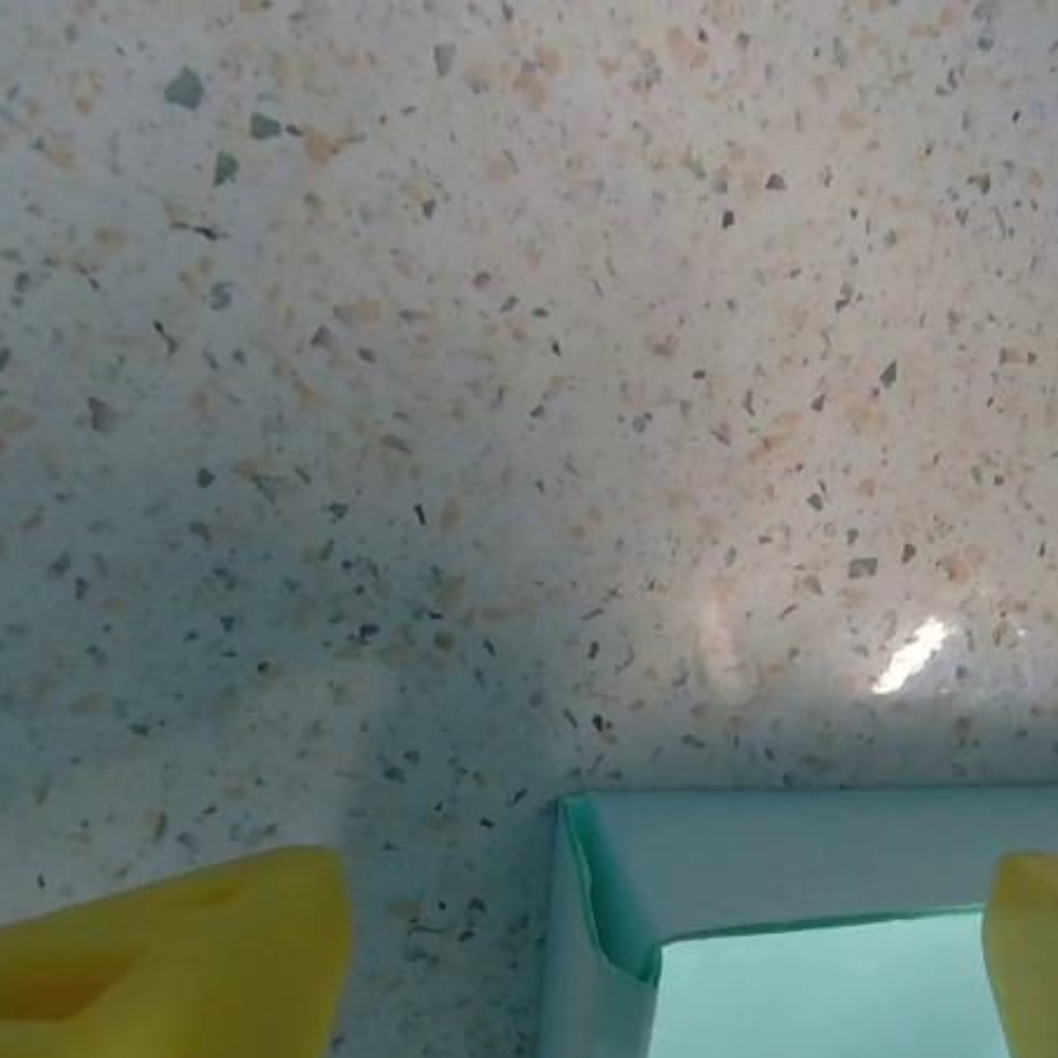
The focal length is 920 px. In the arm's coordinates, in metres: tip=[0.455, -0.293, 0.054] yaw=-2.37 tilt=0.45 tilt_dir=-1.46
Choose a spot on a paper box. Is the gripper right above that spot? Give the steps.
Paper box: pixel (763, 955)
Going straight down, the gripper lands at: (635, 849)
Error right in the image ≈ 0.027 m
Error up in the image ≈ -0.031 m
Image right, in the arm's axes = (cos(yaw), sin(yaw)) = (cos(-2.37), sin(-2.37)) = (-0.717, -0.697)
Image up, in the arm's axes = (-sin(yaw), cos(yaw)) = (0.697, -0.717)
Move = error right * image right + error up * image up = 0.027 * (-0.717, -0.697) + (-0.031) * (0.697, -0.717) = (-0.041, 0.003) m
Goal = tip + move = (0.455, -0.293) + (-0.041, 0.003) = (0.414, -0.290) m
Length of the move = sqrt((-0.041)^2 + 0.003^2) = 0.041 m
Lined up (within 0.02 m)? 0.041 >= 0.02, so no
